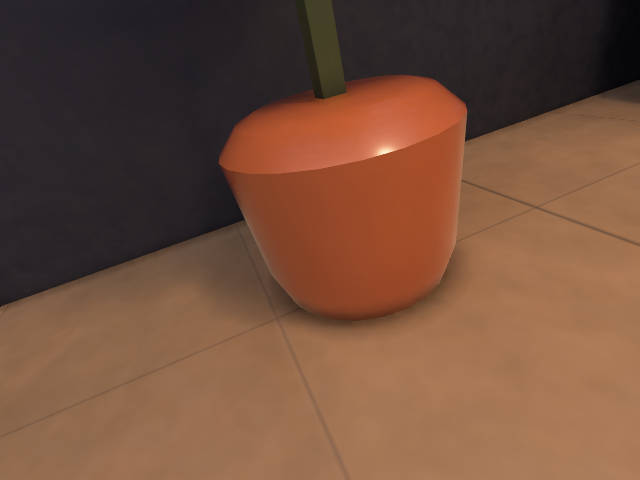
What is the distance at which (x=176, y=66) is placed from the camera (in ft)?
2.734

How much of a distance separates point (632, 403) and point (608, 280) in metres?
0.222

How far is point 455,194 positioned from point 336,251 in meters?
0.203

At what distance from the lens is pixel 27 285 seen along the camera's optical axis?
2.969 feet

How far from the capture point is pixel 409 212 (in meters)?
0.466

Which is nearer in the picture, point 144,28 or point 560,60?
point 144,28

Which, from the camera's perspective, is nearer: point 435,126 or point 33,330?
point 435,126

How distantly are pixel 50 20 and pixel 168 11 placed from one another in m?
0.232

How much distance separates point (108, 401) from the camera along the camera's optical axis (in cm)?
55.0

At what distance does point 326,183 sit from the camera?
42.6 cm

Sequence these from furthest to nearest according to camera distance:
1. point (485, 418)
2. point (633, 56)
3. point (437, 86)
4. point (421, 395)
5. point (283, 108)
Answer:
point (633, 56), point (283, 108), point (437, 86), point (421, 395), point (485, 418)

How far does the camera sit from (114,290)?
84.8cm

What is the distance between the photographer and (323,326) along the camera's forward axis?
0.590m

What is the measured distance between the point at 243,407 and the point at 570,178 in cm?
87.4

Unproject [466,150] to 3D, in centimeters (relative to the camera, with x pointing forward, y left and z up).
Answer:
(114.7, -47.6, 29.1)

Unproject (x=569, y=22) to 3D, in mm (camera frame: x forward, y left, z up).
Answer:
(1181, -834, 727)

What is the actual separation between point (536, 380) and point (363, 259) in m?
0.257

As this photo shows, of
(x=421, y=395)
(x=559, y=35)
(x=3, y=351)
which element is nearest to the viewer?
(x=421, y=395)

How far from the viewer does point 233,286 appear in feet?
2.469

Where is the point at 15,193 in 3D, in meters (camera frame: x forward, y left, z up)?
(0.819, 0.706, 0.108)

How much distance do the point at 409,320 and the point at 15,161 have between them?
91.2 cm

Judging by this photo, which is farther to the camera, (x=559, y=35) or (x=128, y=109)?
(x=559, y=35)

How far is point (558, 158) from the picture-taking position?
37.42 inches
